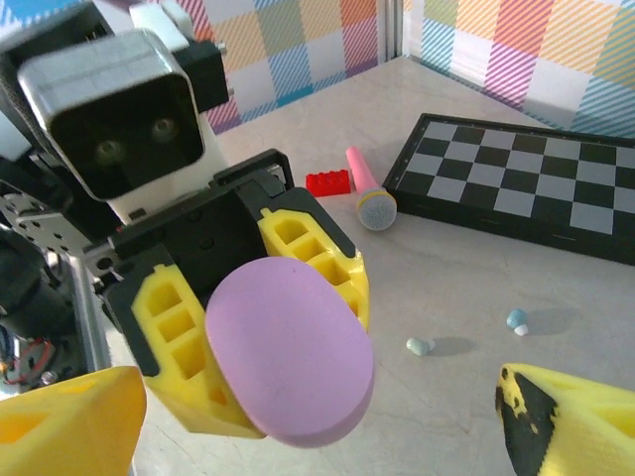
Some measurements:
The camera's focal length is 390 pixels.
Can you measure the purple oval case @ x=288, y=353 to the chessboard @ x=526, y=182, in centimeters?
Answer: The Euclidean distance from the purple oval case @ x=288, y=353 to the chessboard @ x=526, y=182 measures 46.9 centimeters.
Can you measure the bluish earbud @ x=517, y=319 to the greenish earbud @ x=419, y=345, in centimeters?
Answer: The Euclidean distance from the bluish earbud @ x=517, y=319 to the greenish earbud @ x=419, y=345 measures 10.4 centimeters.
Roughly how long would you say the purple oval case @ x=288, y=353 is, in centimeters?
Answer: The longest measurement of the purple oval case @ x=288, y=353 is around 5.9 centimeters.
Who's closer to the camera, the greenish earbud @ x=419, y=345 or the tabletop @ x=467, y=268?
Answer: Of the tabletop @ x=467, y=268 and the greenish earbud @ x=419, y=345, the one nearer the lens is the greenish earbud.
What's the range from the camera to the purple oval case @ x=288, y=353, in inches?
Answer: In camera coordinates, the purple oval case @ x=288, y=353 has a depth of 4.1 inches.
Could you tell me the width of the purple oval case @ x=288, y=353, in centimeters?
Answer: The purple oval case @ x=288, y=353 is roughly 3.9 centimeters across.
